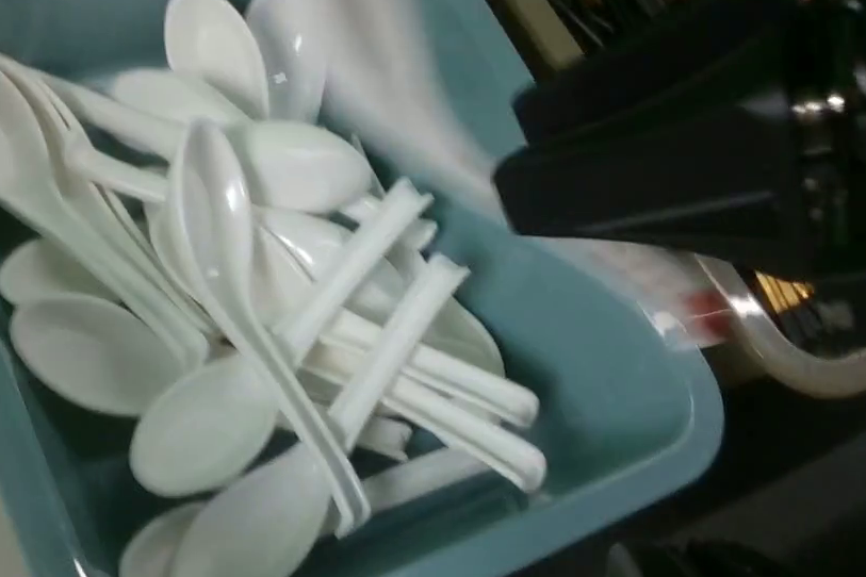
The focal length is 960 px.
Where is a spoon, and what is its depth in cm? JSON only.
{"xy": [208, 39], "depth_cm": 39.2}
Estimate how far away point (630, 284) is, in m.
0.336
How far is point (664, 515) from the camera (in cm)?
38.7
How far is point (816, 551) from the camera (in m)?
0.396
